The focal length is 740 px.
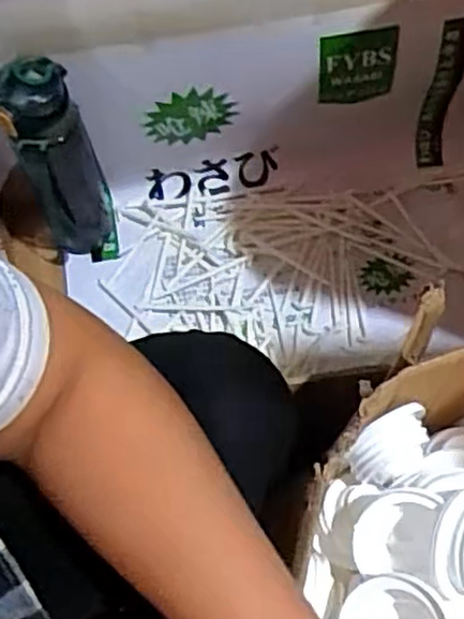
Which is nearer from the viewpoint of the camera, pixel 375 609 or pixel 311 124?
pixel 375 609

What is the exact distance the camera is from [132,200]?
970 mm

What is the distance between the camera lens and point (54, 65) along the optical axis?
0.76m

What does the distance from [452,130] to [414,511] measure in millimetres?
599

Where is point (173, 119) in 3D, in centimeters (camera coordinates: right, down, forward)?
(-6.5, -21.2, 86.8)

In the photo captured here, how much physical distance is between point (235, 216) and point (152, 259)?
0.12 m

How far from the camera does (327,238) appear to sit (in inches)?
37.20

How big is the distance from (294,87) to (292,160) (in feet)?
0.37

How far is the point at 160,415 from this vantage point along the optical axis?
0.37 metres

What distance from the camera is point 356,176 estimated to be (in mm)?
959

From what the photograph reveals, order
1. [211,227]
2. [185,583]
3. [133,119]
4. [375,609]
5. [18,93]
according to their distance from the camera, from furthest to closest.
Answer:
1. [211,227]
2. [133,119]
3. [18,93]
4. [375,609]
5. [185,583]

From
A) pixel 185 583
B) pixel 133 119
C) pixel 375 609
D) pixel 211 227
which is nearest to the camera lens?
pixel 185 583

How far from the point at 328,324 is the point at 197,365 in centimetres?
43.7

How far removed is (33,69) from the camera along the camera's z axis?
0.75m

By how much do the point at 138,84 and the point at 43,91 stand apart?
10.8cm

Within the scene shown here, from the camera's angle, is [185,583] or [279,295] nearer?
[185,583]

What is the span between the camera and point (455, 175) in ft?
3.20

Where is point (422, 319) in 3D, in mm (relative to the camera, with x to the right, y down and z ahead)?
(131, 7, 505)

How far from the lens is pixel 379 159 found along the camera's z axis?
3.072 ft

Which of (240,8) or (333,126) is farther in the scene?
(333,126)

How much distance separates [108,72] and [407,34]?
31.8 cm

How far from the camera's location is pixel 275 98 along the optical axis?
859mm

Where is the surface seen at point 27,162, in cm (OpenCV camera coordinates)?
(-22.0, -15.7, 84.4)
